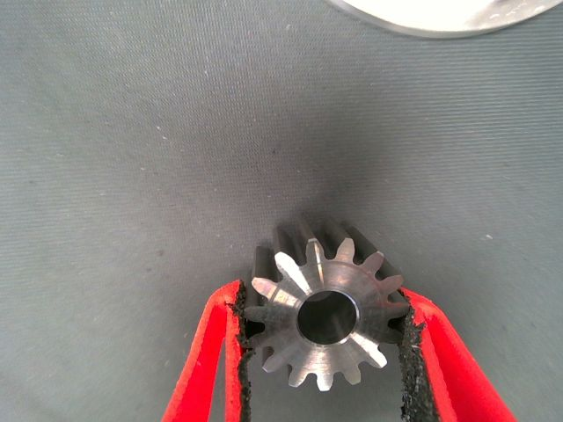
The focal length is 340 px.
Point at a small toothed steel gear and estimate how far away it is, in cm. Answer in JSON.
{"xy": [327, 311], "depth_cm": 8.5}
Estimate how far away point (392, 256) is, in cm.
12.1
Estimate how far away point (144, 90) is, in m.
0.101
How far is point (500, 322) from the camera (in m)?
0.131
